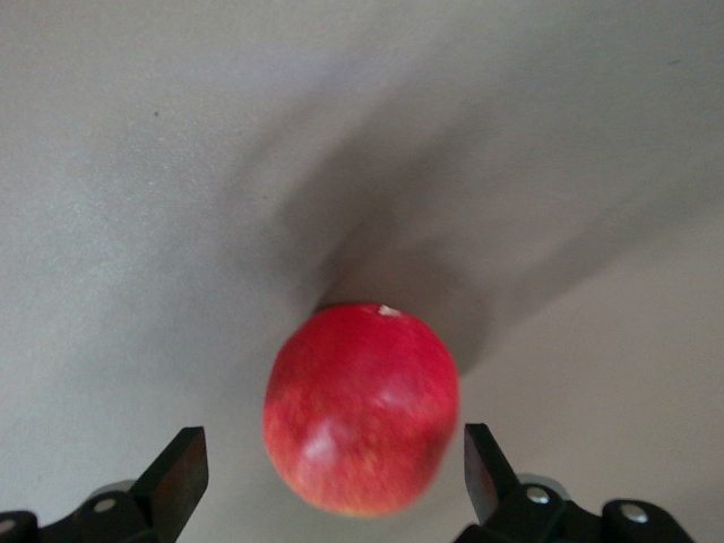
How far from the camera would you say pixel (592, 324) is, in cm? 19.5
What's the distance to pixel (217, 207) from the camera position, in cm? 16.7
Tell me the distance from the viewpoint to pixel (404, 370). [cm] 14.4
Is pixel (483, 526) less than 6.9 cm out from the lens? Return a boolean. false
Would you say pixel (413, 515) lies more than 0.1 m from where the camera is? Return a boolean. true
